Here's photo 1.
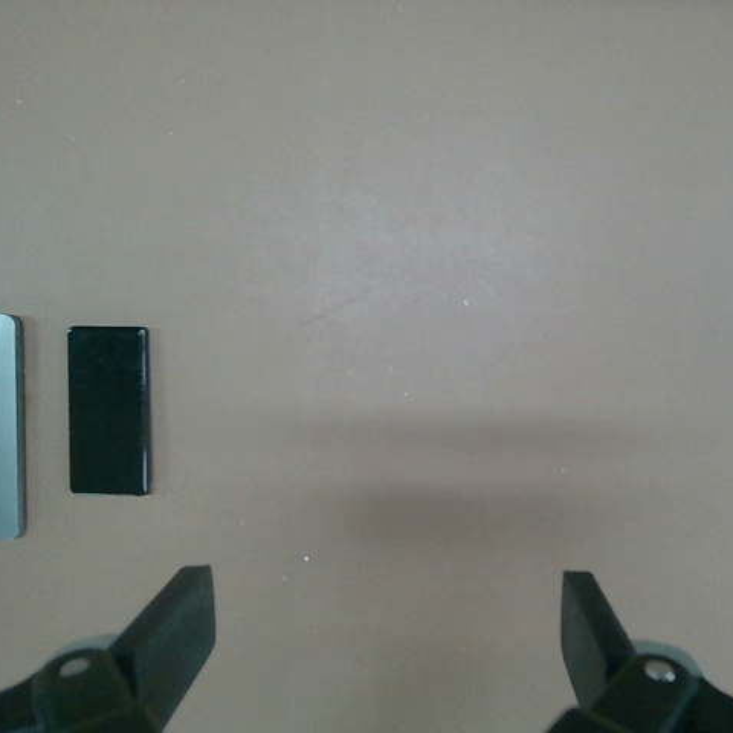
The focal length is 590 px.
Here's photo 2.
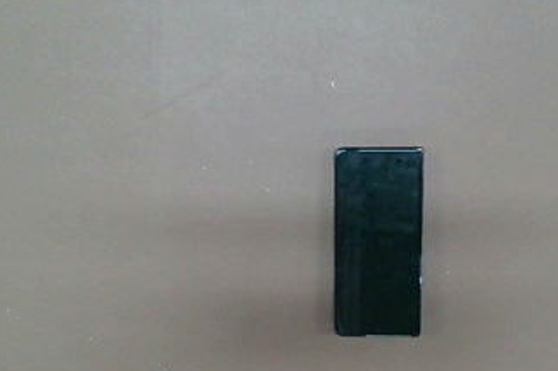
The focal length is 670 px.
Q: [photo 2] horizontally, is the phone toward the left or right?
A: right
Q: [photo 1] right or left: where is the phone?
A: left
